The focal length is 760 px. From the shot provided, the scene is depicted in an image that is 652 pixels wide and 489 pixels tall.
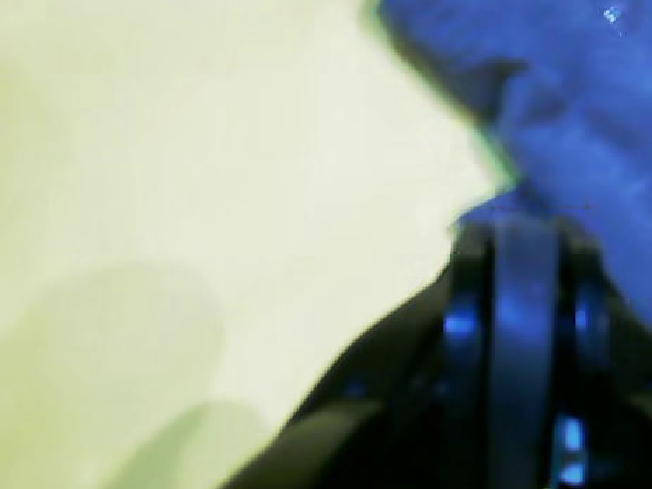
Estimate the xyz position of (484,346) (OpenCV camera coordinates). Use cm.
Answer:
(2.0, 1.3, 9.5)

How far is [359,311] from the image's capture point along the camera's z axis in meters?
0.22

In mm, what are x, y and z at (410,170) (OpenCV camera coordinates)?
(27, -23, 245)

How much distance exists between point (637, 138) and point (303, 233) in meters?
0.14

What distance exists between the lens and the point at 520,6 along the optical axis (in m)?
0.28

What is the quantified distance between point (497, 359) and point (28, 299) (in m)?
0.13

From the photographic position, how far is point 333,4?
0.827 feet

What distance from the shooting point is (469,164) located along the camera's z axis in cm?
25.4

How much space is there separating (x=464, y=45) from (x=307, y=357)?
4.79 inches

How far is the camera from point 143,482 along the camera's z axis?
0.628 ft

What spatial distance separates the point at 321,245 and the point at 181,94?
54 mm

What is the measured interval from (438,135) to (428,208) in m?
0.03

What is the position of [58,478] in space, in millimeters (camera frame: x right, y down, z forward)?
(-59, 53, 186)

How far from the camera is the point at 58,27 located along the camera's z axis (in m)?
0.22

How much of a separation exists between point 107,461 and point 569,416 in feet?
0.42

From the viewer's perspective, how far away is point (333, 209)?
230mm

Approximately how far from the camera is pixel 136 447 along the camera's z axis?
0.634 ft

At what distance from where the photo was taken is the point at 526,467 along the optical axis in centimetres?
9.5
